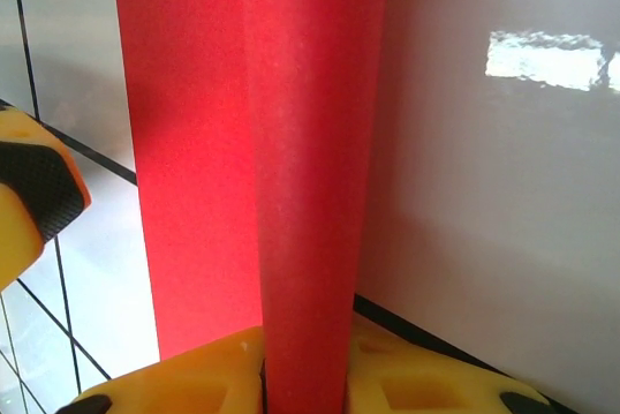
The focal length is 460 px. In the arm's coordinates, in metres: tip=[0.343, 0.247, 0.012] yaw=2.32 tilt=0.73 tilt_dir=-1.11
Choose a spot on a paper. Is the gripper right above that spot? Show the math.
Paper: pixel (307, 129)
Spot straight below the gripper: (315, 340)
Offset right in the picture: about 0.024 m
Offset up in the picture: about 0.050 m
Picture right, in the arm's axes = (cos(yaw), sin(yaw)) = (cos(2.32), sin(2.32)) = (-0.681, 0.732)
Picture up, in the arm's axes = (-sin(yaw), cos(yaw)) = (-0.732, -0.681)
Move = offset right * picture right + offset up * picture up = 0.024 * (-0.681, 0.732) + 0.050 * (-0.732, -0.681) = (-0.053, -0.016) m
Target = tip + move = (0.343, 0.247) + (-0.053, -0.016) = (0.290, 0.231) m
Distance to move = sqrt((-0.053)^2 + (-0.016)^2) = 0.055 m
Lined up (within 0.02 m)? 0.055 >= 0.02, so no
